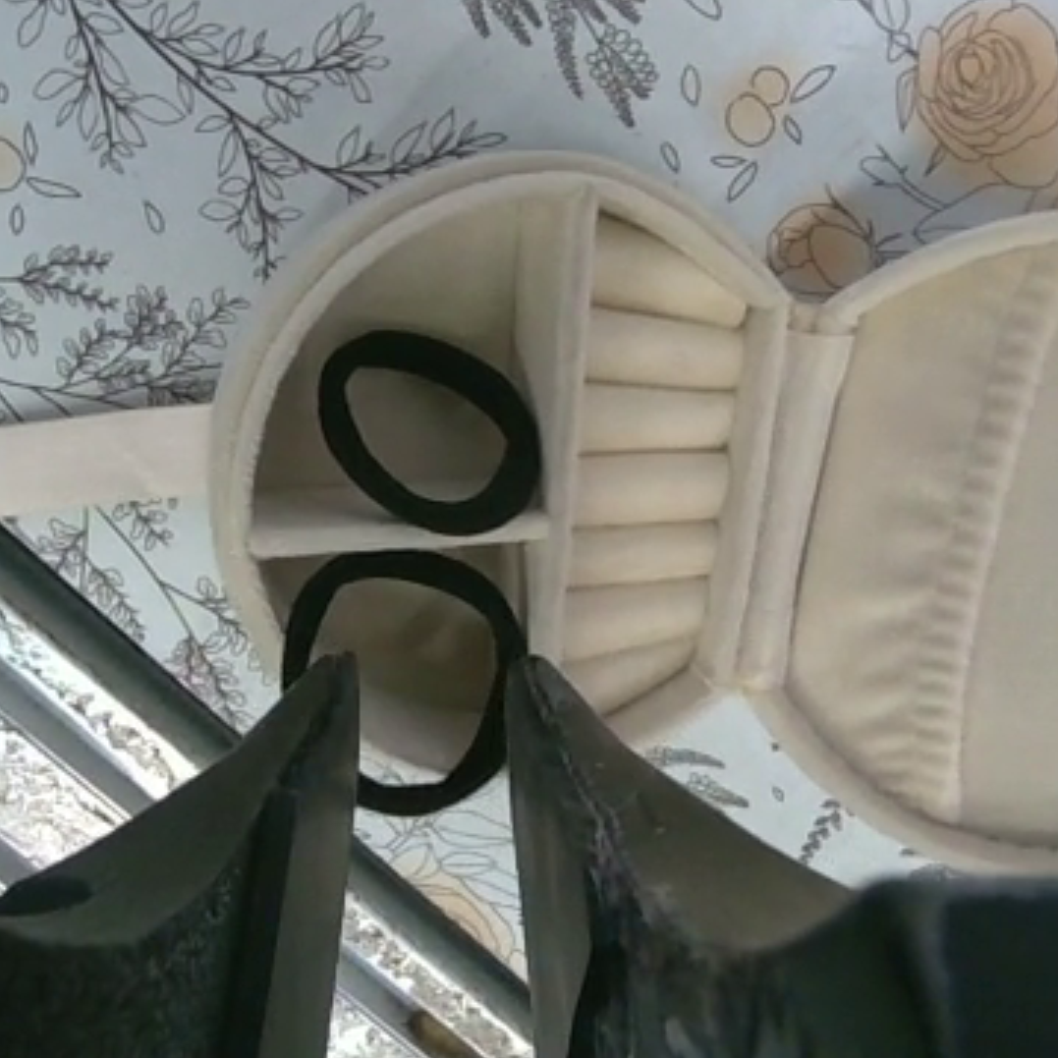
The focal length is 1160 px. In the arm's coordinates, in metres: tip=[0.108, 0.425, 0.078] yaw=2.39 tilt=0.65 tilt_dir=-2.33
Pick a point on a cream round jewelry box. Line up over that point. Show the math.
Cream round jewelry box: at (1009, 514)
Spot straight below the gripper: (437, 600)
Gap right in the picture ≈ 0.088 m
Gap up in the picture ≈ 0.016 m
Picture right, in the arm's axes = (cos(yaw), sin(yaw)) = (cos(2.39), sin(2.39)) = (-0.731, 0.683)
Picture up, in the arm's axes = (-sin(yaw), cos(yaw)) = (-0.683, -0.731)
Move = gap right × picture right + gap up × picture up = 0.088 × (-0.731, 0.683) + 0.016 × (-0.683, -0.731) = (-0.075, 0.048) m
Target = tip + move = (0.108, 0.425) + (-0.075, 0.048) = (0.033, 0.473) m
Distance to move = √((-0.075)² + 0.048²) = 0.089 m
Lined up to begin with (within 0.02 m)? 0.089 ≥ 0.02, so no
